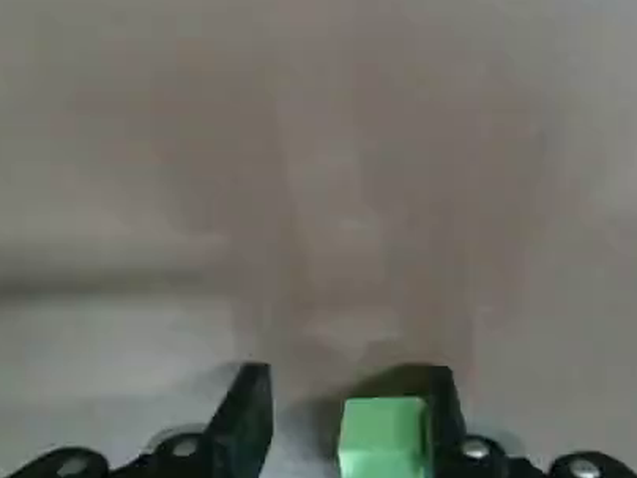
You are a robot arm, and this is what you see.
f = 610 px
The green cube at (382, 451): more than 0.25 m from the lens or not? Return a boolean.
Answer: false
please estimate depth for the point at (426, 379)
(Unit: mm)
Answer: 157 mm
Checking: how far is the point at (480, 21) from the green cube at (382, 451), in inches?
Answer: 3.9 in
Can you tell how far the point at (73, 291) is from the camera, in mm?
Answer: 163 mm
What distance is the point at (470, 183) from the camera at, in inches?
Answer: 5.4 in
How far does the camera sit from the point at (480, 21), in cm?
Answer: 12.5 cm
